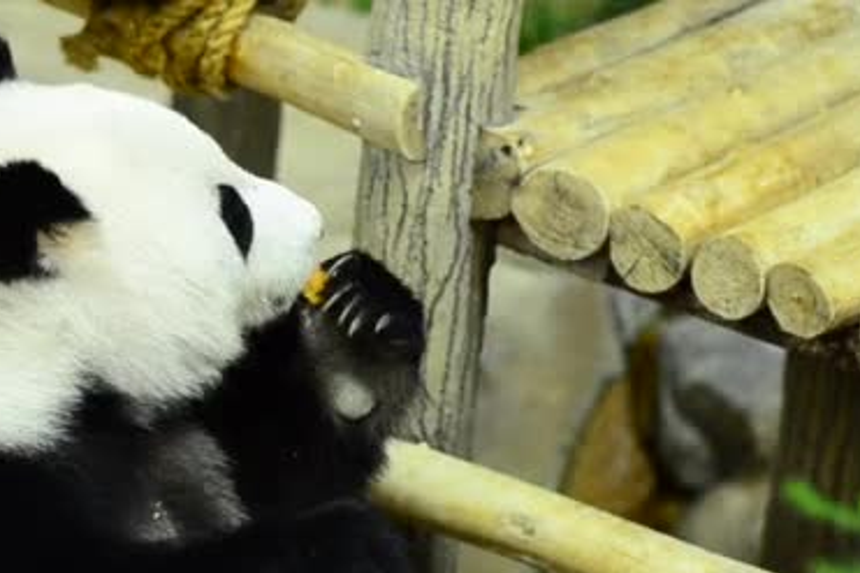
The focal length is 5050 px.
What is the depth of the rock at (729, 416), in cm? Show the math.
Edge pixels: (699, 319), (699, 493)
Physical size ≈ 35.7 cm
Size in the image = 493 − 319 = 174 px
Depth = focal length × physical size ÷ size in the image = 5050 × 35.7 ÷ 174 = 1036.1 cm
